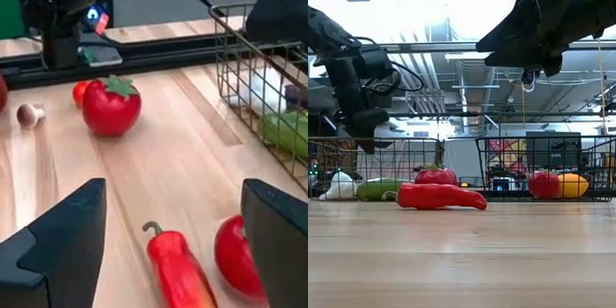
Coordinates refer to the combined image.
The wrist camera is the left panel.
1. the depth at the surface at [62, 219]? (in centimeters) Round it.
8
2. the depth at the red pepper at [184, 284]? (in centimeters) Round it.
27
3. the depth at the surface at [274, 250]? (in centimeters) Round it.
9
4. the depth at the surface at [44, 239]? (in centimeters) Round it.
7
5. the depth at the surface at [88, 45]? (in centimeters) Round it.
58
6. the depth at the surface at [298, 64]? (in centimeters) Round it.
61
7. Not the pixel distance, the real one: how far is the surface at [88, 45] from the red pepper at [184, 284]? (in centimeters) Round it.
42
8. Given the surface at [130, 266] and the surface at [112, 85], return the one closer to the camera.
surface at [130, 266]
